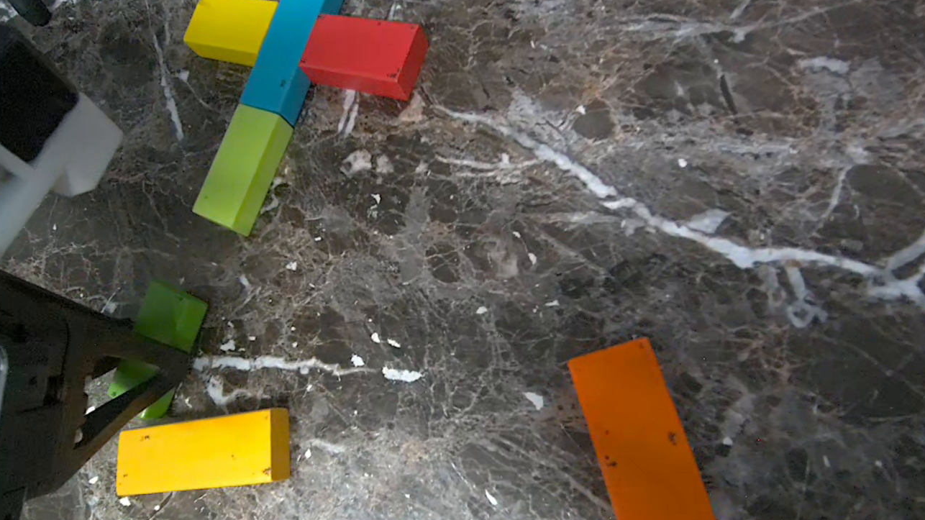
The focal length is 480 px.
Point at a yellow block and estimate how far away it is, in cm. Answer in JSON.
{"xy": [222, 451], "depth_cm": 22.0}
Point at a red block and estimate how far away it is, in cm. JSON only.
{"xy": [366, 55], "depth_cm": 23.7}
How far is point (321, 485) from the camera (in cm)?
21.7
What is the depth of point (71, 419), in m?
0.176
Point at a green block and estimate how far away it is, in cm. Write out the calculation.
Position in the image: (251, 152)
Opposite edges: (220, 224), (268, 112)
Size in pixels = √((268 − 220)² + (224 − 112)²) = 122 px
True size ≈ 6.0 cm
Distance from the camera = focal length × true size / size in pixels = 480 × 6.0 / 122 = 23.6 cm
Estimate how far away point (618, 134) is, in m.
0.202
